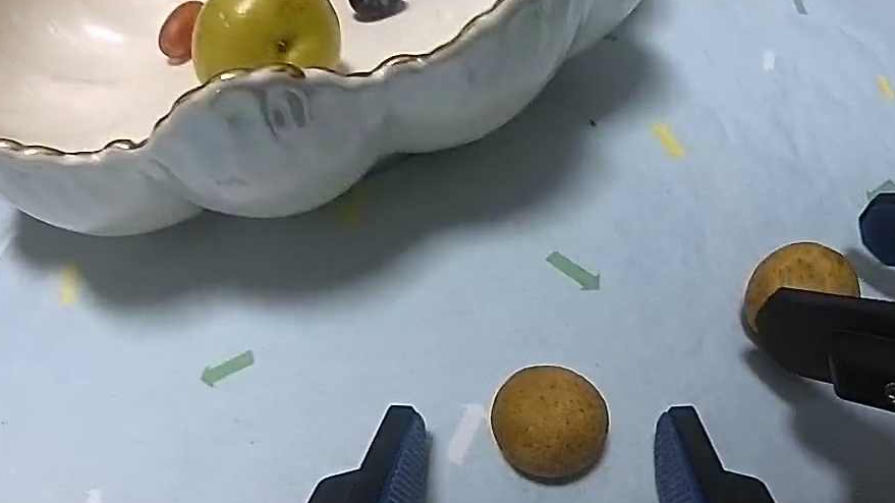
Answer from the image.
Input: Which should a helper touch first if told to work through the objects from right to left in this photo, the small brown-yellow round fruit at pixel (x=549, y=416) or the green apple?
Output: the small brown-yellow round fruit
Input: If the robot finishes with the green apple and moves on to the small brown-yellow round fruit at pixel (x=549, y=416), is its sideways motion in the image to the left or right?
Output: right
